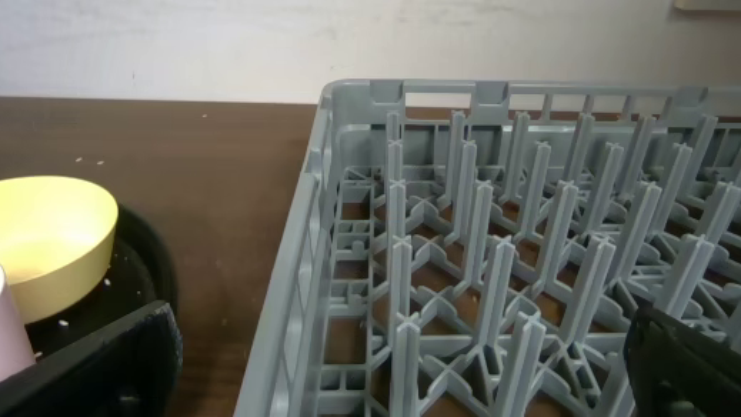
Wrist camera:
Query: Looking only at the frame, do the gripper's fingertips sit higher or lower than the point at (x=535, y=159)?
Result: lower
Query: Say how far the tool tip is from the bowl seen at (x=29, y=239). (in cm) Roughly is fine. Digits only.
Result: 37
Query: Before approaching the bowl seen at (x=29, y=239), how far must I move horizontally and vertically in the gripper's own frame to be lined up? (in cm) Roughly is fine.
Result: left by 28, down by 13
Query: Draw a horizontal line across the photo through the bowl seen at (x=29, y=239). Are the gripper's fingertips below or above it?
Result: below
